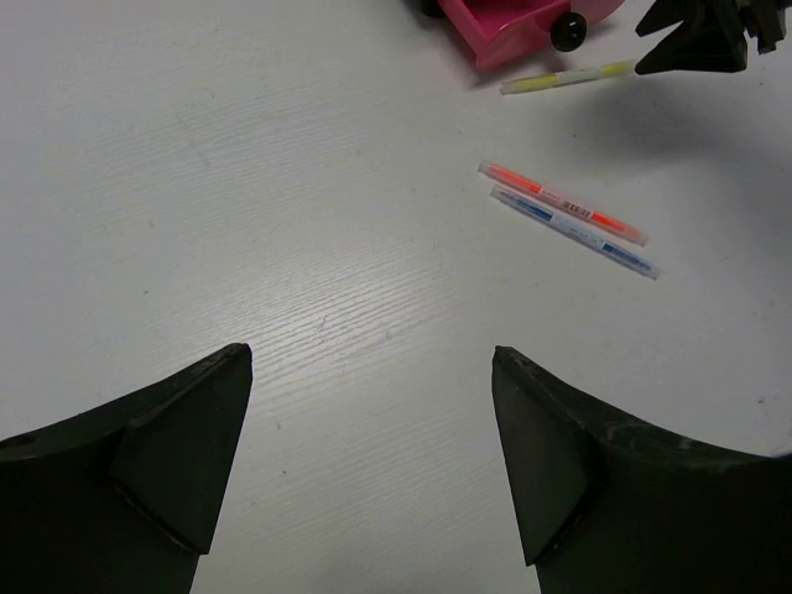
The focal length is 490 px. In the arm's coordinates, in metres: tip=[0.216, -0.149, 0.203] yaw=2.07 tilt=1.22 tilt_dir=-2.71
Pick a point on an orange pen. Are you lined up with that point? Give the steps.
Orange pen: at (490, 170)
Spot straight below the gripper: (331, 417)
Offset right in the picture ~ 0.122 m
Offset up in the picture ~ 0.201 m
Picture right, in the arm's axes = (cos(yaw), sin(yaw)) = (cos(2.07), sin(2.07)) = (-0.479, 0.878)
Picture up, in the arm's axes = (-sin(yaw), cos(yaw)) = (-0.878, -0.479)
Move = offset right * picture right + offset up * picture up = 0.122 * (-0.479, 0.878) + 0.201 * (-0.878, -0.479) = (-0.235, 0.011) m
Target = tip + move = (0.216, -0.149) + (-0.235, 0.011) = (-0.019, -0.138) m
Distance to move = sqrt((-0.235)**2 + 0.011**2) = 0.235 m
Lined up (within 0.02 m)? 0.235 >= 0.02, so no
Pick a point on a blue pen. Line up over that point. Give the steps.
Blue pen: at (521, 203)
Spot straight below the gripper: (331, 417)
Offset right in the picture ~ 0.147 m
Offset up in the picture ~ 0.172 m
Picture right, in the arm's axes = (cos(yaw), sin(yaw)) = (cos(2.07), sin(2.07)) = (-0.479, 0.878)
Picture up, in the arm's axes = (-sin(yaw), cos(yaw)) = (-0.878, -0.479)
Move = offset right * picture right + offset up * picture up = 0.147 * (-0.479, 0.878) + 0.172 * (-0.878, -0.479) = (-0.221, 0.047) m
Target = tip + move = (0.216, -0.149) + (-0.221, 0.047) = (-0.005, -0.102) m
Distance to move = sqrt((-0.221)**2 + 0.047**2) = 0.226 m
Lined up before the move (within 0.02 m)? 0.226 >= 0.02, so no
